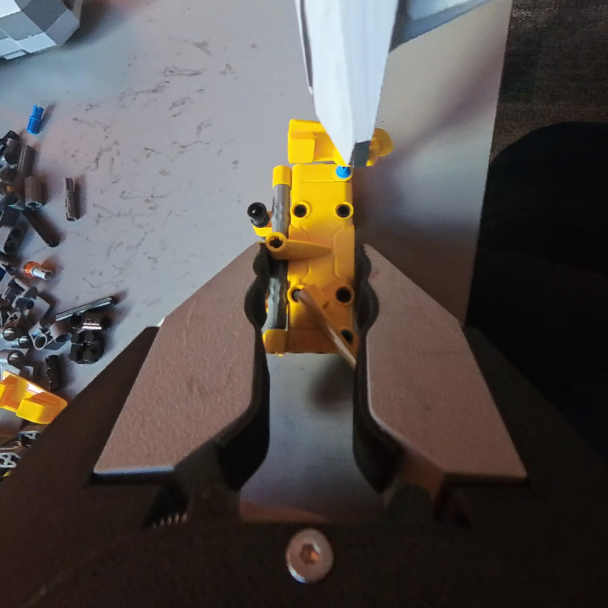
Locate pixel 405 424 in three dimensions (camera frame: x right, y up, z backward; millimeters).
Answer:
(19, -22, -72)

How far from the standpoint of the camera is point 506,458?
0.216 feet

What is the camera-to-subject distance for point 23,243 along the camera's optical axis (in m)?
0.21

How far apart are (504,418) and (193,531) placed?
0.184 feet

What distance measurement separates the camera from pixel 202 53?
20.1 cm

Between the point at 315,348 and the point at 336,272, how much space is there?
2.8cm

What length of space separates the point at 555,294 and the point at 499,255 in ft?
0.17

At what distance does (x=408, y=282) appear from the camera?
10.8 centimetres

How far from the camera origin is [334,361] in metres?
0.15

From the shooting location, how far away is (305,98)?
17.6 centimetres

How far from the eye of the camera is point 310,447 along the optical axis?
144mm

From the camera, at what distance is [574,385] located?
0.21 m

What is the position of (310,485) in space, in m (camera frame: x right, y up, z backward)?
(0.003, -0.065, -0.142)

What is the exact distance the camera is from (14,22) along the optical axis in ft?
0.68

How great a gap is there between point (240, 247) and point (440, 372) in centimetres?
11.2

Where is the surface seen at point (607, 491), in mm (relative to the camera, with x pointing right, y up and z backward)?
(48, -29, -61)
